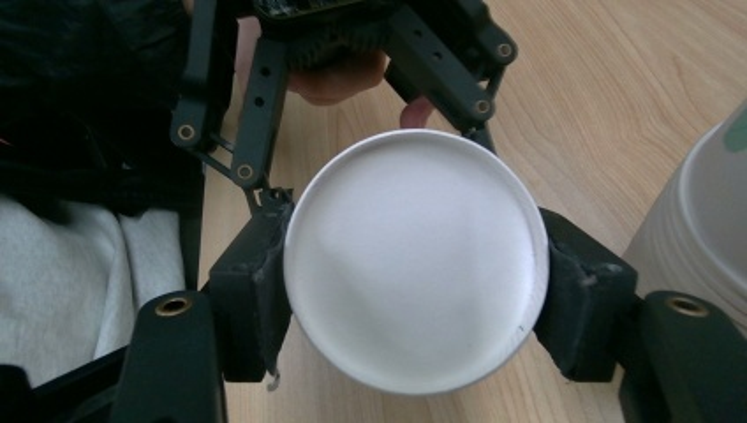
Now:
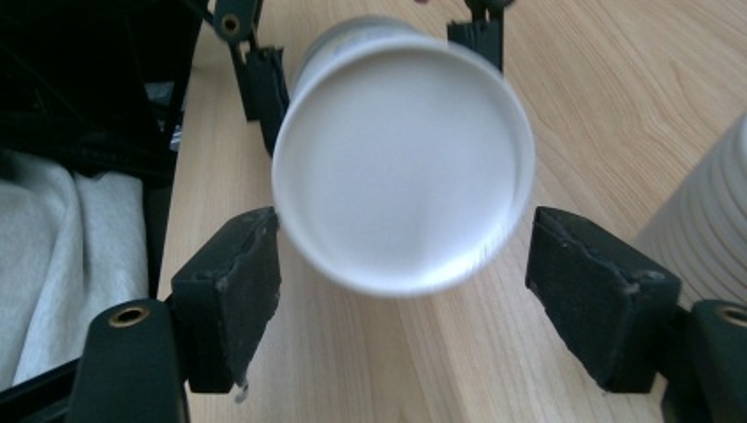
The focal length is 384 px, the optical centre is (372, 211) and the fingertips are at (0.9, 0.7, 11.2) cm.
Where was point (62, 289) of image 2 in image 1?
[116, 328]
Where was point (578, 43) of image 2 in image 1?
[576, 45]
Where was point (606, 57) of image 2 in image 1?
[605, 58]
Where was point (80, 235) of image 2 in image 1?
[127, 274]
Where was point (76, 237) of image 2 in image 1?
[124, 277]
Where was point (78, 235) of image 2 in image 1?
[126, 275]
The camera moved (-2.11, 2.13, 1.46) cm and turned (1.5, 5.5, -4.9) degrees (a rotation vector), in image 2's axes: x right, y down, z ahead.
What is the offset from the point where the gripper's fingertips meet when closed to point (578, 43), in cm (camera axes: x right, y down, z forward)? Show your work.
Same point in image 1: (576, 45)
Lens distortion: small
Corrected for the turn = (576, 45) rotated by (-1.5, -5.5, 4.9) degrees = (541, 79)
Disparity in x = 541 - 578 = -37 px
Pixels from centre = 541 - 372 = 169 px
Depth = (focal length · move right - pixels from centre · move ahead) / disparity = (384 · (-2.11) - 169 · 1.46) / (-37) = (-810.24 - 246.74) / (-37) = -1056.98 / (-37) = 28.6 cm
Right of the camera ≈ 15.5 cm
Down from the camera ≈ -12.6 cm
Offset = (right, down, depth) - fingertips = (15.5, -12.6, 28.6) - (0.9, 0.7, 11.2) = (14.6, -13.3, 17.4) cm
Between the fingers? no
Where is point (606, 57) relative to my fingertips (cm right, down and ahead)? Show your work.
Same point in image 1: (605, 58)
Lens distortion: small
Corrected for the turn = (605, 58) rotated by (-1.5, -5.5, 4.9) degrees = (566, 95)
Disparity in x = 566 - 606 = -40 px
Pixels from centre = 566 - 372 = 194 px
Depth = (focal length · move right - pixels from centre · move ahead) / disparity = (384 · (-2.11) - 194 · 1.46) / (-40) = (-810.24 - 283.24) / (-40) = -1093.48 / (-40) = 27.3 cm
Right of the camera ≈ 16.9 cm
Down from the camera ≈ -11.0 cm
Offset = (right, down, depth) - fingertips = (16.9, -11.0, 27.3) - (0.9, 0.7, 11.2) = (16.0, -11.7, 16.1) cm
Between the fingers? no
